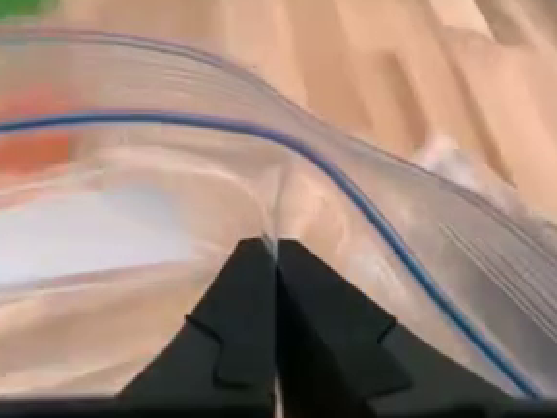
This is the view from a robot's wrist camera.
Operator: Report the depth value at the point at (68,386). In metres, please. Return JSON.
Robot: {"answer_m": 0.275}
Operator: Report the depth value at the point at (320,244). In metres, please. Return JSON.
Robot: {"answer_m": 0.353}
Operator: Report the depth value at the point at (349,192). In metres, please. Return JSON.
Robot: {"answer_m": 0.381}
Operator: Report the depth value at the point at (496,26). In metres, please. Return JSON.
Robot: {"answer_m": 0.528}
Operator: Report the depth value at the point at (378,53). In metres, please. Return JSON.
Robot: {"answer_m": 0.470}
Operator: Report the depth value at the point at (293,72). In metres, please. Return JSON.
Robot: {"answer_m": 0.434}
